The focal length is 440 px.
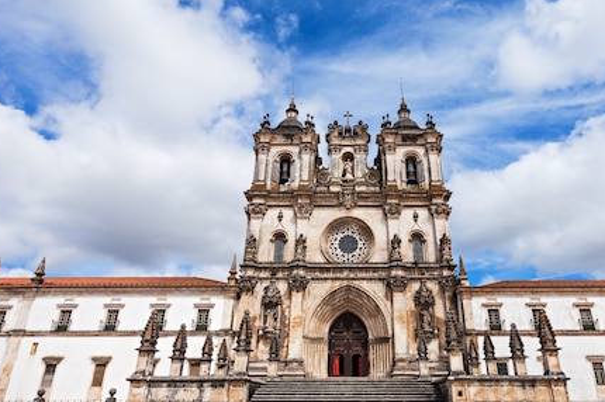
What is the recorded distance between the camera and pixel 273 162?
3206 cm

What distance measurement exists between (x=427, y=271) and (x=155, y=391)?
54.1 feet

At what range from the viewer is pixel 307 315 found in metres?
26.4

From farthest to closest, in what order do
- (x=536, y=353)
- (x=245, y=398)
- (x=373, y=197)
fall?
1. (x=373, y=197)
2. (x=536, y=353)
3. (x=245, y=398)

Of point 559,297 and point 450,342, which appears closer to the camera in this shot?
point 450,342

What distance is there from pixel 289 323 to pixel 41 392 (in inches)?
517

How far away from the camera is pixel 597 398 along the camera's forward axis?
23.2 metres

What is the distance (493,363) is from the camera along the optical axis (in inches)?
708

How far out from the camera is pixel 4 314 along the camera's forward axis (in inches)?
1171

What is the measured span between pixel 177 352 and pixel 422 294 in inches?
550

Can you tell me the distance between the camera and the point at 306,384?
19.6 m

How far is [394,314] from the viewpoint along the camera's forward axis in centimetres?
2559

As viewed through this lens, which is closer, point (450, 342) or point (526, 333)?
point (450, 342)

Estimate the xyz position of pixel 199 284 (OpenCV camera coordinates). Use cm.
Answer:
(-657, 546, 2962)

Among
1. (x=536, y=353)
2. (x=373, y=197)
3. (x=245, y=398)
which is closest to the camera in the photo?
(x=245, y=398)

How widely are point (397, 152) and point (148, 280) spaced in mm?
19379

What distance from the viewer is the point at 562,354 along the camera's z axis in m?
24.5

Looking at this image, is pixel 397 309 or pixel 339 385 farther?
pixel 397 309

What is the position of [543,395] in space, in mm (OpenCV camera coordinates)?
(8850, 7156, 15259)

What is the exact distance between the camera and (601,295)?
25.9 m

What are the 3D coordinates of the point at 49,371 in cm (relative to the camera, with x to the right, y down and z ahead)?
(-1461, 1004, 2771)

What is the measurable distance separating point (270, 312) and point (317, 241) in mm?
5432

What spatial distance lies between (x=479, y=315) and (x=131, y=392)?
19415 millimetres
